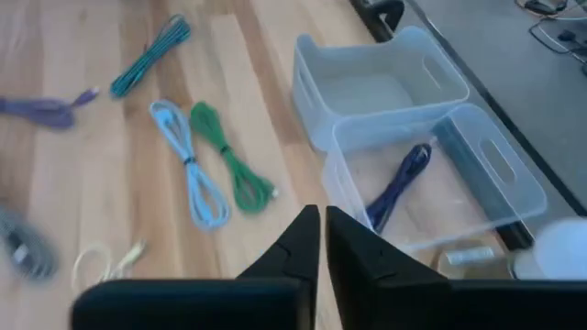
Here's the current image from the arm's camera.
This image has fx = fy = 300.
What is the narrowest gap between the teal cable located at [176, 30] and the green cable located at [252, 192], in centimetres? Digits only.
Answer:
8
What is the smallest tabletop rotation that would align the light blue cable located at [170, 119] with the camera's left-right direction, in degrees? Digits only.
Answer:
61
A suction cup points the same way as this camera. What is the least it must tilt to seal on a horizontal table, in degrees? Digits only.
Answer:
32
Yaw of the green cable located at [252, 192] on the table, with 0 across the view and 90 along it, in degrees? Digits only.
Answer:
52
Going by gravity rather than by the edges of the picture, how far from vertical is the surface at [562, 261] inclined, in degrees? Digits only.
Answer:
18
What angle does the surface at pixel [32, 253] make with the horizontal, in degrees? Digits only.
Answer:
30
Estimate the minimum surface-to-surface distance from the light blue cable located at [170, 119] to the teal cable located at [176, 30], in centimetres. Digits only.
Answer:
3
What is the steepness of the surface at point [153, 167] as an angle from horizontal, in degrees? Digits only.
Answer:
0
